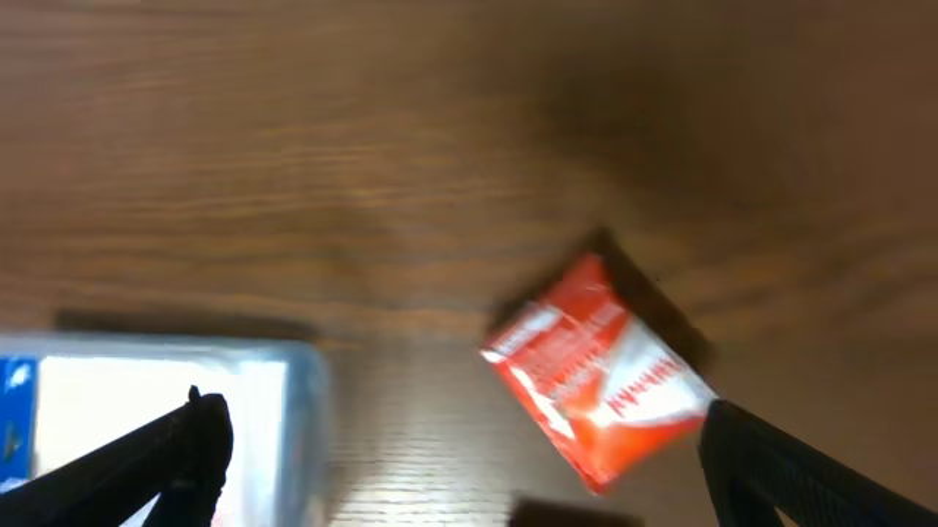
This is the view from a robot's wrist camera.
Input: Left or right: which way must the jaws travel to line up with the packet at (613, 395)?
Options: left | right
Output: right
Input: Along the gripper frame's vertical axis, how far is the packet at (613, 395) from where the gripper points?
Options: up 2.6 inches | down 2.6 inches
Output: down 2.6 inches
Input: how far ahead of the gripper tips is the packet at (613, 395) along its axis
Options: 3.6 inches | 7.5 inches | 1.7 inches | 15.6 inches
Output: 3.6 inches
